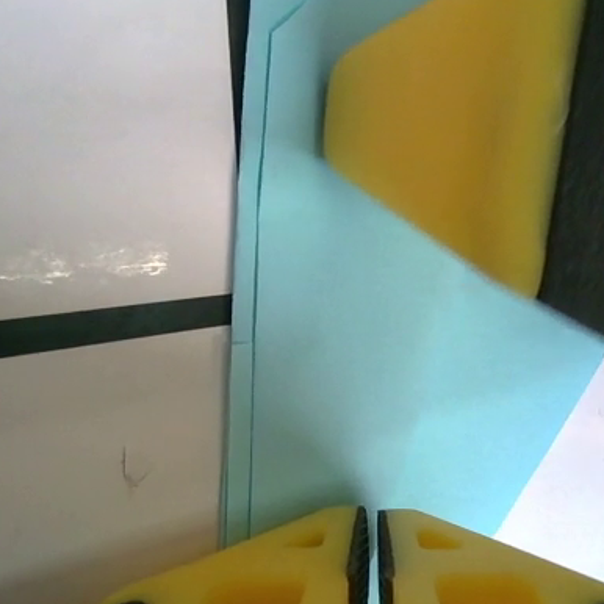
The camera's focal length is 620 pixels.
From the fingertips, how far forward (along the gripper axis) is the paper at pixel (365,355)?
0.6 in
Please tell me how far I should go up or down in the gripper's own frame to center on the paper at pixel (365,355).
0.9 in up
